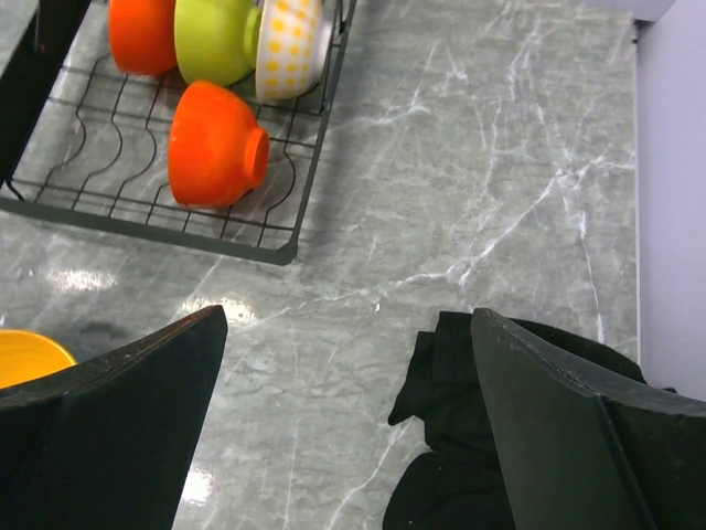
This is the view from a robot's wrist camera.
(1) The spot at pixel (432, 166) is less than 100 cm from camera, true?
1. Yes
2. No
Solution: 1.
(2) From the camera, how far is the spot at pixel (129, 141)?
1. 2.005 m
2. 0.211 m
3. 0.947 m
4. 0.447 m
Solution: 4.
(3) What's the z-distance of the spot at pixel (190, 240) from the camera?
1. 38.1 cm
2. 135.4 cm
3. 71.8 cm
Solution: 1.
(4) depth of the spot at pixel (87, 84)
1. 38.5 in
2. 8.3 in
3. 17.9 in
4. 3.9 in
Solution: 3.
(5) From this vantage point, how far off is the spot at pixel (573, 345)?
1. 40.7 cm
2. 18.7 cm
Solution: 1.
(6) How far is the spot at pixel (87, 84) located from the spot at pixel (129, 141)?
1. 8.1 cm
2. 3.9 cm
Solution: 1.
